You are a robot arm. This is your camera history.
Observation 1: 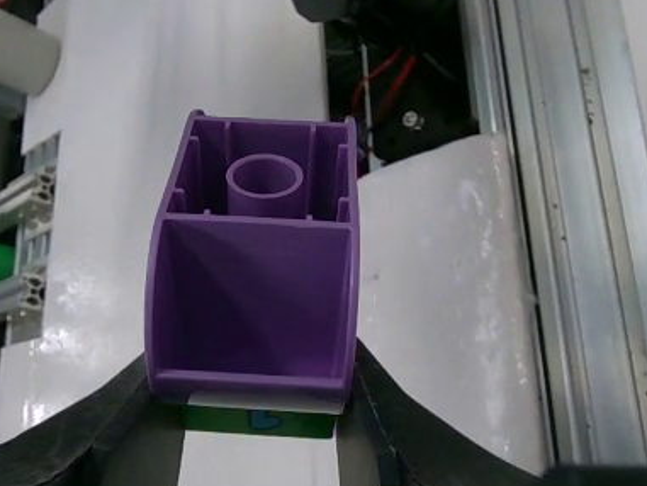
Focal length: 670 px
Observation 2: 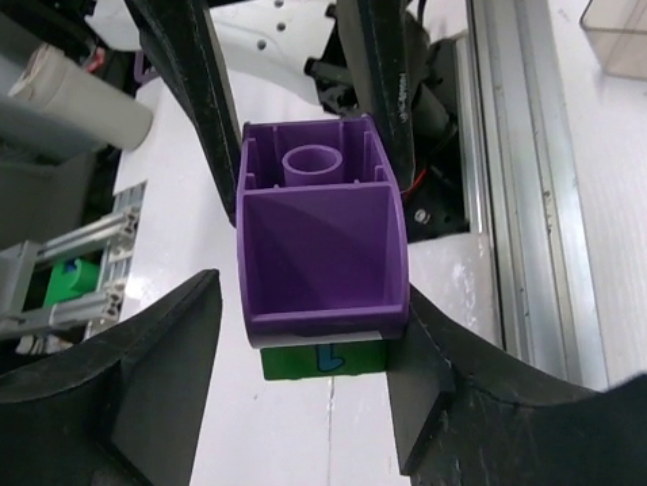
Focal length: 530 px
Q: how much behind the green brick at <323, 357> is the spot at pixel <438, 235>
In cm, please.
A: 31.8 centimetres
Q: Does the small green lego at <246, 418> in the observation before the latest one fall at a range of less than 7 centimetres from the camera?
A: no
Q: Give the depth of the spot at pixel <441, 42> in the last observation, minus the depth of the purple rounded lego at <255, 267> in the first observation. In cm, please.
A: 39.7 centimetres
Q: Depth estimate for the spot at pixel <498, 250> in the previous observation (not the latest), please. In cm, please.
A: 36.6 centimetres
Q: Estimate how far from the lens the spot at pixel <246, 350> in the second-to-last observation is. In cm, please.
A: 11.5 centimetres
